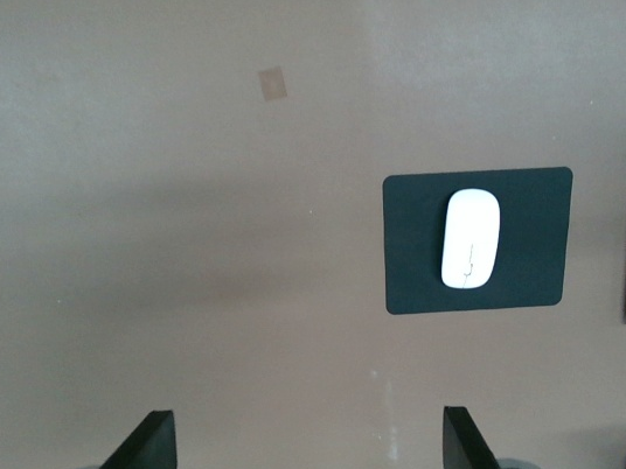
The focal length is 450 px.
Q: Along the approach direction, how far is the white oval mouse past the fingertips, in millimetres? A rough figure will do. Just the number.
A: 326
Q: What left/right and up/down correction puts the white oval mouse dead ahead of the jaws, in millimetres? A rough figure will do.
A: 151 right, then 61 up
